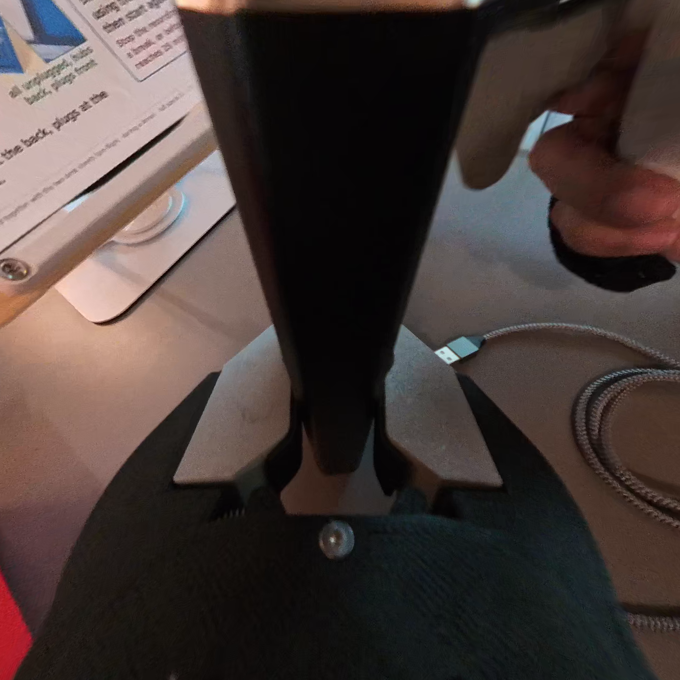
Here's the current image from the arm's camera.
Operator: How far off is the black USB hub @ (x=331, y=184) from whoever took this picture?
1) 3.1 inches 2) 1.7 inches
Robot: 2
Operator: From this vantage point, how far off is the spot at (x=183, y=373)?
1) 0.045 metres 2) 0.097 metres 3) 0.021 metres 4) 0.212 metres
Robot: 4
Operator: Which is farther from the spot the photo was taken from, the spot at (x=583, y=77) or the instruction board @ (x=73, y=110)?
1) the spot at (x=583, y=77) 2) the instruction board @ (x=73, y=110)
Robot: 2
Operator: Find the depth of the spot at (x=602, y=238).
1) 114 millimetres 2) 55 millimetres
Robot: 1
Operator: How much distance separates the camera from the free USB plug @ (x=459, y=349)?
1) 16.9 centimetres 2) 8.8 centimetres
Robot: 1
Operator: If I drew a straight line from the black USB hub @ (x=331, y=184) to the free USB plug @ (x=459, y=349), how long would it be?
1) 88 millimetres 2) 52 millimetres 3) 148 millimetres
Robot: 3
